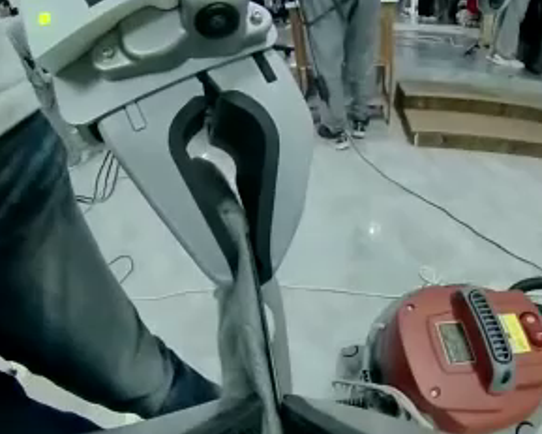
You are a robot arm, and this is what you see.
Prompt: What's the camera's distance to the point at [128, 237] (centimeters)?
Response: 136 centimeters

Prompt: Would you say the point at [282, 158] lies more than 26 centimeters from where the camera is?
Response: No

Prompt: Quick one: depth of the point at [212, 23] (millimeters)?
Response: 104 millimeters

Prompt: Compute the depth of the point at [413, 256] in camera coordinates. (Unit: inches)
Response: 38 inches

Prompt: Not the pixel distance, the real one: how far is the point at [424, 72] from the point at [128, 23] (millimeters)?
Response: 2383 millimeters

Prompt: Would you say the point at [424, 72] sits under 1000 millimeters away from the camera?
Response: No

